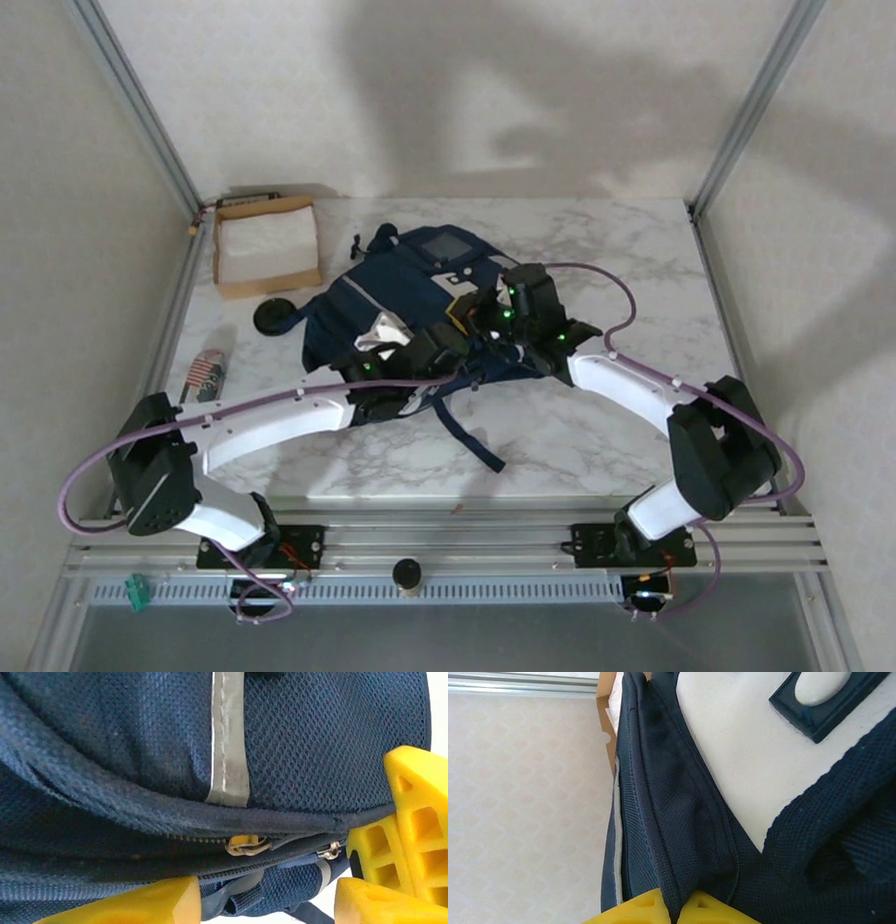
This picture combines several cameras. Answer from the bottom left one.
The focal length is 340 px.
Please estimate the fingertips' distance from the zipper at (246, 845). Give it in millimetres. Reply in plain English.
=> Right now, the zipper at (246, 845) is 14 millimetres from the gripper tips.
